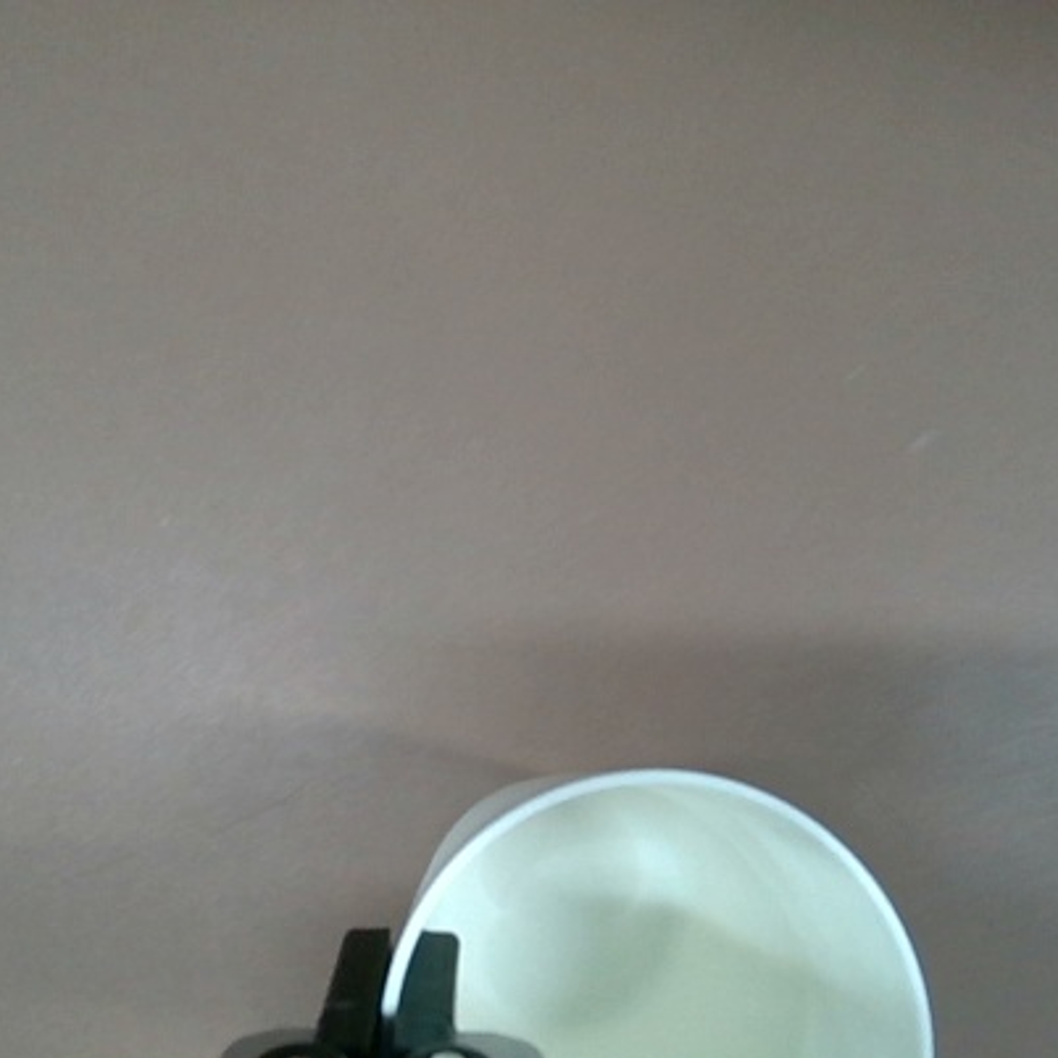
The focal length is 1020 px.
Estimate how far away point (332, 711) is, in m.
0.240
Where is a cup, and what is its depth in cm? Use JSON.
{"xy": [659, 919], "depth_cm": 20.7}
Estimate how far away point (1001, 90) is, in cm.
23.8
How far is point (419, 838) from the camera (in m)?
0.237
